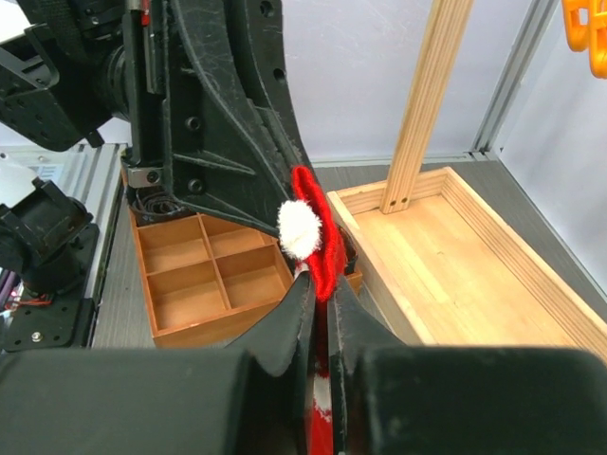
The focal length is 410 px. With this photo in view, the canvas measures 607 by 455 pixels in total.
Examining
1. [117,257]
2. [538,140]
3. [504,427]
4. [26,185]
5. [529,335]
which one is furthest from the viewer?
[538,140]

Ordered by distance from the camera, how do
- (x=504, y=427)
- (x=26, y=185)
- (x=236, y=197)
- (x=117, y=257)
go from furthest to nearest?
(x=117, y=257), (x=26, y=185), (x=236, y=197), (x=504, y=427)

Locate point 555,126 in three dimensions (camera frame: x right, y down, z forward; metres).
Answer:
(0.437, -0.175, 0.684)

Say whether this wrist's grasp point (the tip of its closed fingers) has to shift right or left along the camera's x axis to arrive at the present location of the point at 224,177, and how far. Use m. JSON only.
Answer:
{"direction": "left", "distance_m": 0.043}

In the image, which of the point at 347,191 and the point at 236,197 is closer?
the point at 236,197

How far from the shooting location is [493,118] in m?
0.826

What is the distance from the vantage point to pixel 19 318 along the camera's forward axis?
0.500 meters

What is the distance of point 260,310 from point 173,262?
0.519ft

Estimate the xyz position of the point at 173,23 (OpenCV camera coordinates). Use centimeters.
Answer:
(-5.5, -8.7, 17.8)

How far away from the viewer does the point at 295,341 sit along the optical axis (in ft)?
0.276

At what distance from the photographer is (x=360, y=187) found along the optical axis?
64.3cm

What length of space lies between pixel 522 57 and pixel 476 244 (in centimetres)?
37.8

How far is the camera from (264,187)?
0.582ft

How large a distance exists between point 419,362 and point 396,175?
607 millimetres

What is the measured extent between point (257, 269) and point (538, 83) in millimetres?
600

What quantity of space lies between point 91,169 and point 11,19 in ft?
1.502

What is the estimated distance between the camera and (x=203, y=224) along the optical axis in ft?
1.945

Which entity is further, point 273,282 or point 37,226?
point 273,282

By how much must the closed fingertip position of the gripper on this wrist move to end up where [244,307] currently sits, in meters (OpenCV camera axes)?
(-0.075, 0.074, 0.336)

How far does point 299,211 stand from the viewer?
13.6cm

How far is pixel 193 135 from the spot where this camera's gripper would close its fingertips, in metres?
0.099

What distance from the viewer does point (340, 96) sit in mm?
758

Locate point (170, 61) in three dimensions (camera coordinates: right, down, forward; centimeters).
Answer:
(-5.8, -7.2, 18.2)

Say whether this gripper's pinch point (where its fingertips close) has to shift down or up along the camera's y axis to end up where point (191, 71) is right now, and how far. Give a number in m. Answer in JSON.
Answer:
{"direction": "up", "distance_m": 0.089}

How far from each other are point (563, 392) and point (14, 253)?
0.524 m

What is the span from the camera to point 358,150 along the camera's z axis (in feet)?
2.799

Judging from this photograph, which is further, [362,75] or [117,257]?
[362,75]
